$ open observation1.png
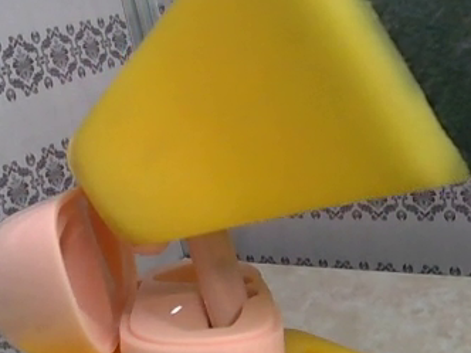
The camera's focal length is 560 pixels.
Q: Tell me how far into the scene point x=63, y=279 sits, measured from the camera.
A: 66 mm.
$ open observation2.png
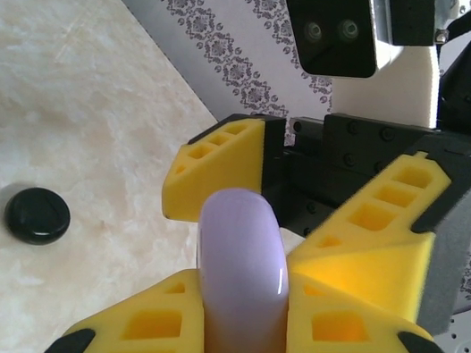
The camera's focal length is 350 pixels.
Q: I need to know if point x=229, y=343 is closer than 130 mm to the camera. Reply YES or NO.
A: YES.
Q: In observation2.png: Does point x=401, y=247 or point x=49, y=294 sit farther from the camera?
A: Point x=49, y=294.
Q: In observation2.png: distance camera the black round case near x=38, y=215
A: 282 mm.
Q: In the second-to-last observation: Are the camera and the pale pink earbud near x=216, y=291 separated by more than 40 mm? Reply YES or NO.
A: YES.
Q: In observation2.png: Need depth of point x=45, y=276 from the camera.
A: 281 mm.
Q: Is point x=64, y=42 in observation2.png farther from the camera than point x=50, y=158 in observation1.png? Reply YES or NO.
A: NO.
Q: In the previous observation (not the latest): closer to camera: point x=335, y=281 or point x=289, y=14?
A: Point x=289, y=14.
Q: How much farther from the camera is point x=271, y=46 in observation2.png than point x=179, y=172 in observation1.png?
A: 609 mm.
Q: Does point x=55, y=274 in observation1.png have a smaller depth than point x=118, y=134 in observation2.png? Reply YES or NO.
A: YES.
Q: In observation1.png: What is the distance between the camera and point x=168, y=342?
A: 62 mm.
